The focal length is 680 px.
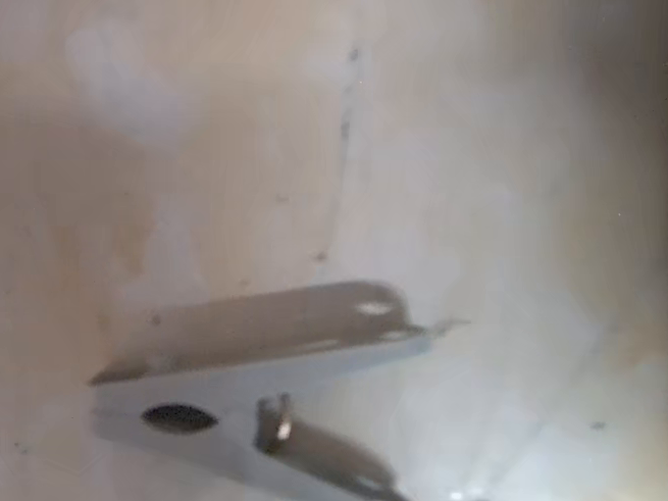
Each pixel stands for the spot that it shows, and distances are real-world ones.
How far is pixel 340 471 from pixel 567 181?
61 mm

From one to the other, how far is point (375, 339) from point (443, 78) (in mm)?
43

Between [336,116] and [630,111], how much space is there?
50 mm

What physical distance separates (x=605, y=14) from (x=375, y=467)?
0.08 metres

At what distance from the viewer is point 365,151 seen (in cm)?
11.9

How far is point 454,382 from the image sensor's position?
0.404 feet

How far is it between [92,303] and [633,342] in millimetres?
93

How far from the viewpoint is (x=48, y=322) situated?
0.374 ft

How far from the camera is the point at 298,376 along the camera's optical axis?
109 millimetres

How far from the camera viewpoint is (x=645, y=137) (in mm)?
125

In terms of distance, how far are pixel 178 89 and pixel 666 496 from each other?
0.11 meters

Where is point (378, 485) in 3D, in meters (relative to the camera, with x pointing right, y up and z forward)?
(0.007, -0.038, 0.123)

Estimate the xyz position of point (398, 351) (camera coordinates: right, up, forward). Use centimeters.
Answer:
(1.0, -1.5, 11.4)

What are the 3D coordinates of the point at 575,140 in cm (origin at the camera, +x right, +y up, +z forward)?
(4.0, 1.8, 12.3)

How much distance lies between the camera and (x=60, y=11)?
11.1 cm

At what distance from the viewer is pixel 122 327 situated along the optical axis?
0.12m

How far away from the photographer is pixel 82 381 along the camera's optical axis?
4.54 inches

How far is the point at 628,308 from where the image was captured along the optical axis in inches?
4.96
